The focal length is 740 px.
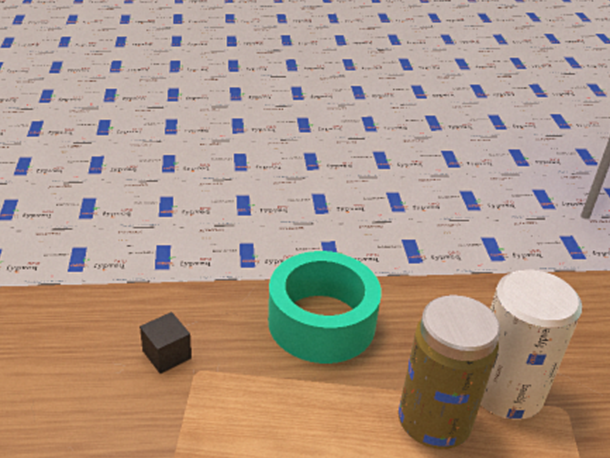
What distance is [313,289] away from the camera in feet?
2.479

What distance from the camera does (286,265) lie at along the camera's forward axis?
0.724 meters

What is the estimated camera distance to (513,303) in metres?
0.591

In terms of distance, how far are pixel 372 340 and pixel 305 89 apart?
2.307 meters

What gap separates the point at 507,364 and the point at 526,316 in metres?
0.053

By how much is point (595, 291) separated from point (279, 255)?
4.559ft

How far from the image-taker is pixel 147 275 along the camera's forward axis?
2.032 metres

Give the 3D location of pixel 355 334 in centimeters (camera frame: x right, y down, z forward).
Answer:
(4.6, 9.7, 67.9)

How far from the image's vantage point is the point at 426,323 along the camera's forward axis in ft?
1.853

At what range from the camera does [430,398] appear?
0.585 meters

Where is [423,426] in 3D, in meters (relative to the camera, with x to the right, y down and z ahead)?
(0.096, 0.161, 0.607)

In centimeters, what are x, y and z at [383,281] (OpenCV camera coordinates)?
(8.3, 5.5, 78.6)

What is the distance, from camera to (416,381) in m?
0.590

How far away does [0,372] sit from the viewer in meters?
0.657

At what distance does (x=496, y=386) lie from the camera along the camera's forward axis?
634 mm
